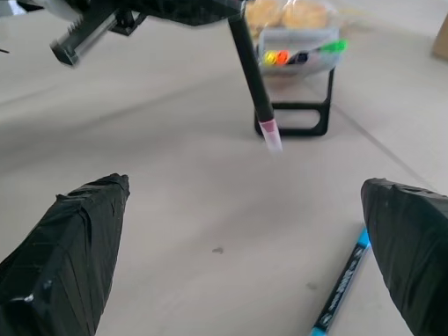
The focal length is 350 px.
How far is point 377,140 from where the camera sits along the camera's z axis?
364 millimetres

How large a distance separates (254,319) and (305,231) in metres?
0.084

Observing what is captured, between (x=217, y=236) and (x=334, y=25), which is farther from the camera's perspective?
(x=334, y=25)

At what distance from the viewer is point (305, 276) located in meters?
0.262

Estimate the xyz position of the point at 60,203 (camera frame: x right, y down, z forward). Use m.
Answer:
(-0.037, 0.008, 0.076)

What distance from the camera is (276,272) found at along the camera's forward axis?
264mm

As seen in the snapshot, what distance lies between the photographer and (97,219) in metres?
0.075

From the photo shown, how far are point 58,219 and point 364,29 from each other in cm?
56.7

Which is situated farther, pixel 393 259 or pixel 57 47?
pixel 57 47

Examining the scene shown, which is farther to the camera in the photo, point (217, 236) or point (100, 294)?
point (217, 236)

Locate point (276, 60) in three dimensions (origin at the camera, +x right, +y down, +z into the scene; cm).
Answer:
(5.0, -10.1, 32.7)

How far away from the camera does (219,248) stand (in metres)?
0.278

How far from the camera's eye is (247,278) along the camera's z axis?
0.856 ft

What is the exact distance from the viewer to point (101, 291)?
0.254ft

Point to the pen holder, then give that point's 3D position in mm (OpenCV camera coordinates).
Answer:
[298, 115], at (83, -59, 386)

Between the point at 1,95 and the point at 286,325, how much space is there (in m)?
0.412

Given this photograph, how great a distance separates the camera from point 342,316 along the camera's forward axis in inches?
9.49
